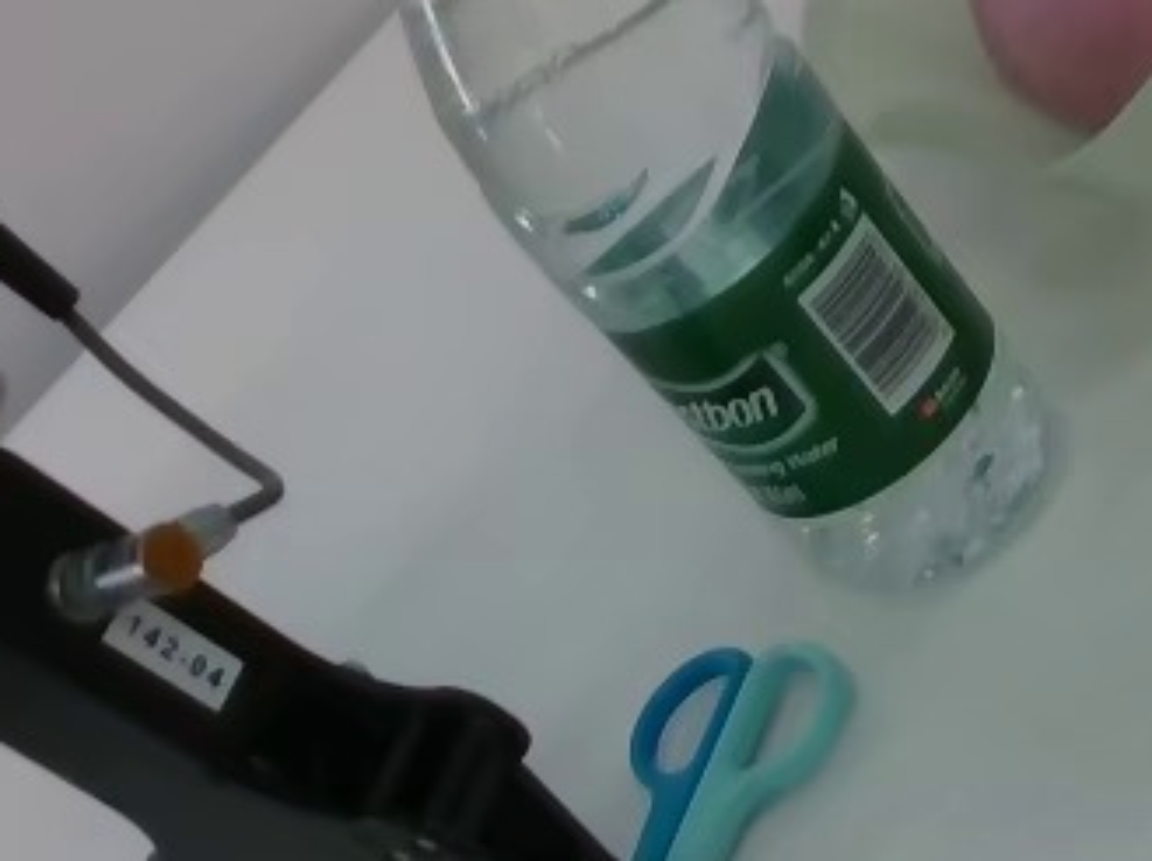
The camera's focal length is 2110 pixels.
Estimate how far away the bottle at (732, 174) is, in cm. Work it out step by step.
Physical size ≈ 5.7 cm
Opposite edges: (566, 295), (833, 102)
Size in pixels = √((833 - 566)² + (295 - 102)²) = 329 px
Depth = focal length × physical size / size in pixels = 2110 × 5.7 / 329 = 36.6 cm
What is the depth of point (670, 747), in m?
0.438
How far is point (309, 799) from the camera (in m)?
0.316
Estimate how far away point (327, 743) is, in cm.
32.1
